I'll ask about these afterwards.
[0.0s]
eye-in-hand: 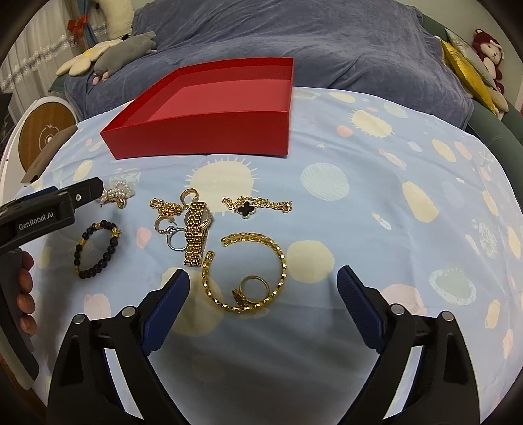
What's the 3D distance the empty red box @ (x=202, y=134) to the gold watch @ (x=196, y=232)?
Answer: approx. 10.0 centimeters
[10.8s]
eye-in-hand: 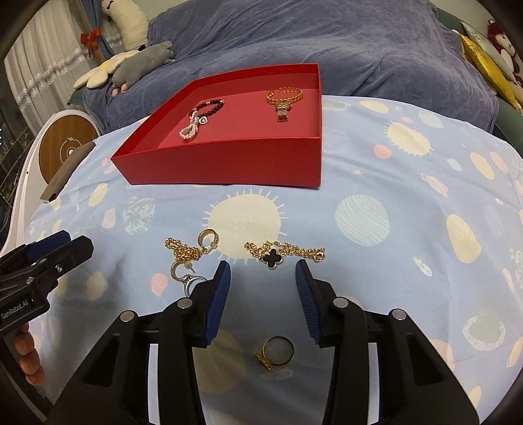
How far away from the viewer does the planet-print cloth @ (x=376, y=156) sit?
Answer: approx. 17.5 centimeters
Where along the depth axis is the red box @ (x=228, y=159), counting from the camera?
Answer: approx. 15.9 centimeters
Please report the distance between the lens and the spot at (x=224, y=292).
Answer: approx. 10.2 centimeters
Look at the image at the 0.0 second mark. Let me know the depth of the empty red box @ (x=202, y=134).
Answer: approx. 18.2 centimeters
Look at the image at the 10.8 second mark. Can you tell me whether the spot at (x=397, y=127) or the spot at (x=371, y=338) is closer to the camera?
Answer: the spot at (x=371, y=338)
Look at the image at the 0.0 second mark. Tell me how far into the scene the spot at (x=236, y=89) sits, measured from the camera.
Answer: approx. 30.6 centimeters
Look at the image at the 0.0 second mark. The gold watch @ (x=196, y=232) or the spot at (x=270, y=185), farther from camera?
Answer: the spot at (x=270, y=185)
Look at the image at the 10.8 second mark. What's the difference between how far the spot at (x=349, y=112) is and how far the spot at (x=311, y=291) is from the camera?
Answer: approx. 14.9 centimeters
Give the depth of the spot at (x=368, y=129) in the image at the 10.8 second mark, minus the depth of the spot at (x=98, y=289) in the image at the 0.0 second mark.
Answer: 8.4 centimeters
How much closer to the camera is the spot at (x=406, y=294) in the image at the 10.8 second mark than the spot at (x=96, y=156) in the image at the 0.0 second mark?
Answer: 13.0 centimeters
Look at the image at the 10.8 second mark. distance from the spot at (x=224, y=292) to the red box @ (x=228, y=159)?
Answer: approx. 10.3 centimeters
